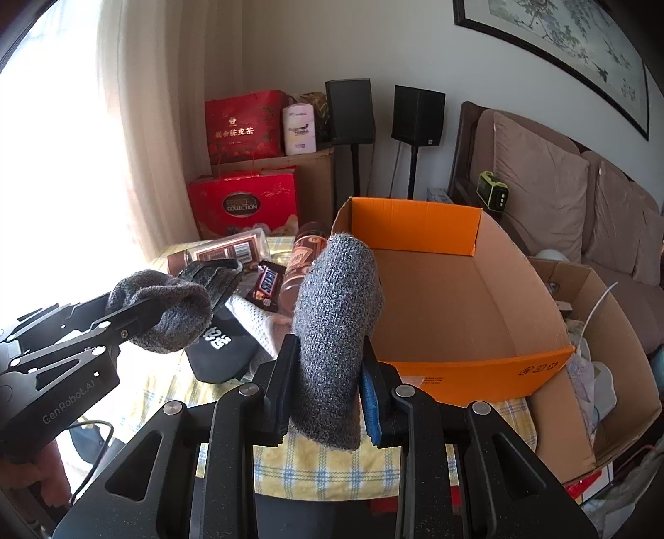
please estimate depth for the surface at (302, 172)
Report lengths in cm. Approximately 70.9 centimetres
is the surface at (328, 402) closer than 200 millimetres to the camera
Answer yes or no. Yes
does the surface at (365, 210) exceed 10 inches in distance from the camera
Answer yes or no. Yes
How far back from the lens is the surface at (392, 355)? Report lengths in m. Approximately 0.273 metres
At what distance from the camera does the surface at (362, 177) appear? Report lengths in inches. Approximately 40.1 inches
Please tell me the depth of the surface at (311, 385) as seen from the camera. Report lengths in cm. Approximately 9.1 centimetres
